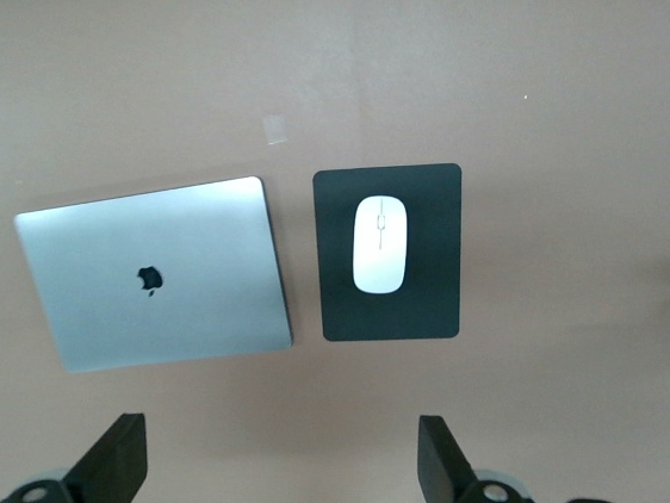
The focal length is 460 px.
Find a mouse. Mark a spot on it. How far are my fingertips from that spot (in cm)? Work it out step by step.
Where the fingertips would meet: pixel (283, 426), depth ≈ 16.4 cm
Mouse: pixel (382, 213), depth ≈ 51.0 cm
Forward = object depth − fingertip depth = 51.0 − 16.4 = 34.6 cm
Right of the fingertips ≈ 8.7 cm
Down from the fingertips ≈ -10.4 cm
Distance = √(forward² + right² + down²) = √(34.6² + 8.7² + (-10.4)²) = 37.2 cm
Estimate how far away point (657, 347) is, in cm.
53.7
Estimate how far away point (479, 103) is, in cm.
48.0
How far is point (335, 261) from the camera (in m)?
0.539
